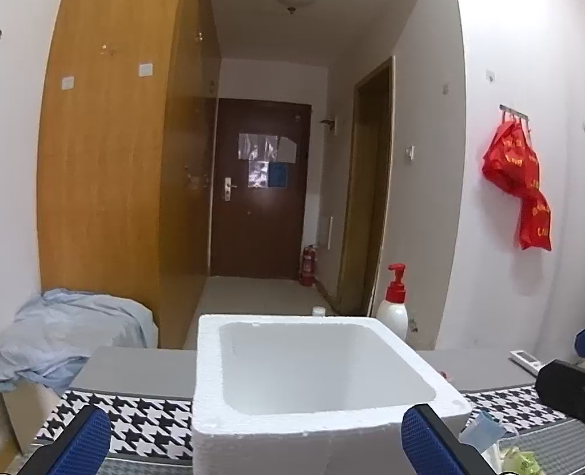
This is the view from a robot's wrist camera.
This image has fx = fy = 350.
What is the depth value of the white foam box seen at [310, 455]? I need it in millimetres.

164

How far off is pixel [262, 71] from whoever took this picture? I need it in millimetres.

3775

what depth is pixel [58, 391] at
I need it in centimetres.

86.9

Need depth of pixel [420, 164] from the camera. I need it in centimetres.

182.3

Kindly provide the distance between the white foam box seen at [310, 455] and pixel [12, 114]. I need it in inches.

59.2

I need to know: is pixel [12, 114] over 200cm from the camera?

No.

